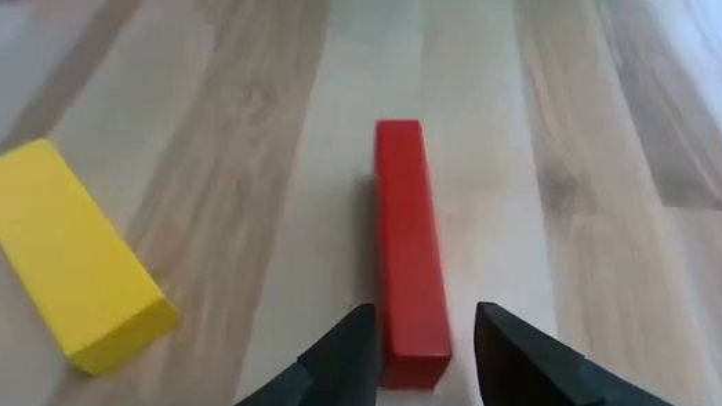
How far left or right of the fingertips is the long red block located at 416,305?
My estimate is 2 mm to the left.

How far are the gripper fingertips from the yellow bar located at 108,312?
The fingertips are 78 mm from the yellow bar located at 108,312.

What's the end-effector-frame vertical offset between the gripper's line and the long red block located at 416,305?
About 6 mm up.

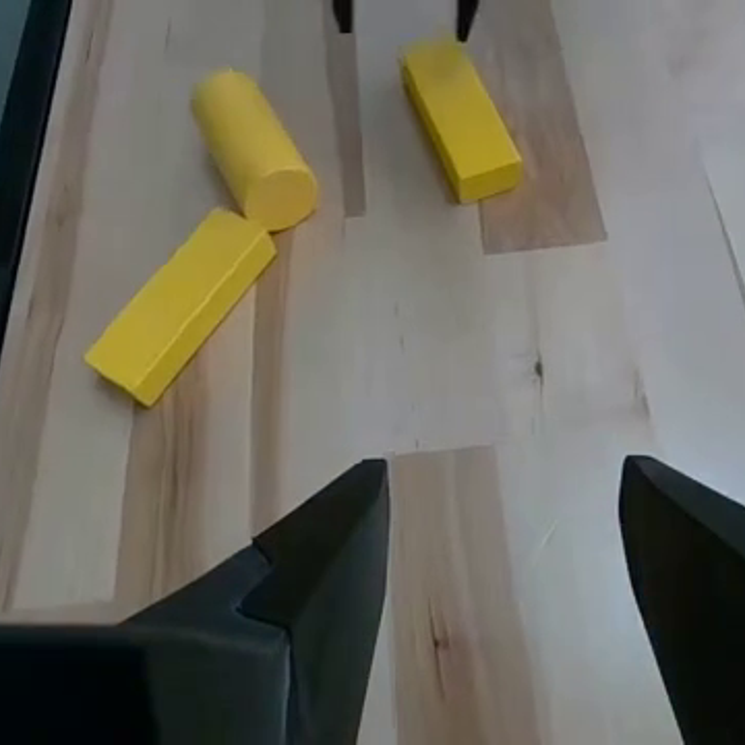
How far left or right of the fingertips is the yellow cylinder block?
My estimate is 78 mm to the left.

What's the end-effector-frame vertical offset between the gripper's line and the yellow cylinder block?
About 46 mm up.

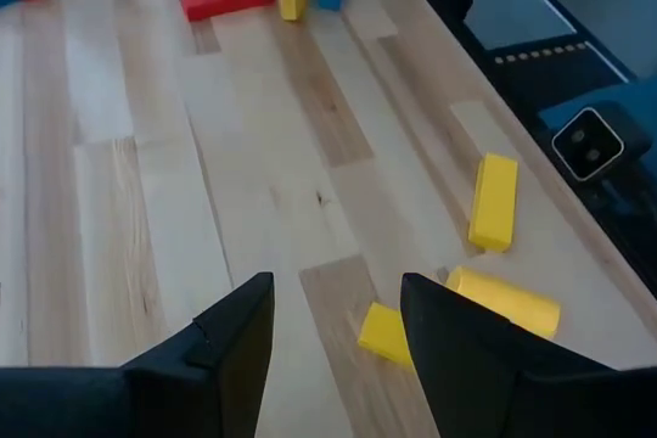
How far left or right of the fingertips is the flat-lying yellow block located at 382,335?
My estimate is 35 mm to the right.

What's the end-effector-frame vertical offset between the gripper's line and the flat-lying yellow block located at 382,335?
About 85 mm down.

